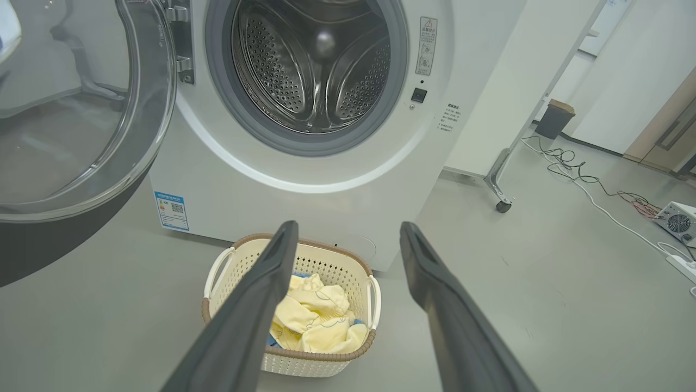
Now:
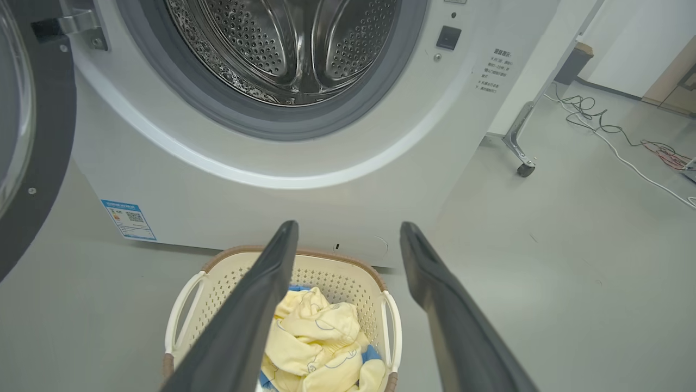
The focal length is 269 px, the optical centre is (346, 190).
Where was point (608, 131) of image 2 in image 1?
[586, 181]
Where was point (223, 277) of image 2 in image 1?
[244, 257]
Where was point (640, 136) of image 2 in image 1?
[617, 187]
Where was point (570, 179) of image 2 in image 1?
[544, 218]
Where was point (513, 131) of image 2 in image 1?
[493, 173]
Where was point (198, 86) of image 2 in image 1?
[250, 113]
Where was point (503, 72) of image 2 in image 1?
[455, 119]
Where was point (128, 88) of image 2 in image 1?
[201, 110]
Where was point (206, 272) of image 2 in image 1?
[235, 248]
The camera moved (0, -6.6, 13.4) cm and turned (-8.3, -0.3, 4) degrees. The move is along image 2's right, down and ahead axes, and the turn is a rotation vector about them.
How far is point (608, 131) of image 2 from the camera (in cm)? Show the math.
Same point in image 1: (586, 181)
Lens distortion: too large to triangulate
Depth ≈ 164.0 cm
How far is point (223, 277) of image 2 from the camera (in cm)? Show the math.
Same point in image 1: (244, 257)
Lens distortion: small
Without the rotation = (244, 257) rotated by (8.3, 0.3, -4) degrees = (252, 223)
Disparity in y = 223 - 277 = -54 px
Pixels from centre = 223 - 190 = 33 px
Depth = (focal length * move down - pixels from centre * move ahead) / disparity = (269 * (-6.6) - 33 * 13.4) / (-54) = (-1775.4 - 442.2) / (-54) = -2217.6 / (-54) = 41.1 cm
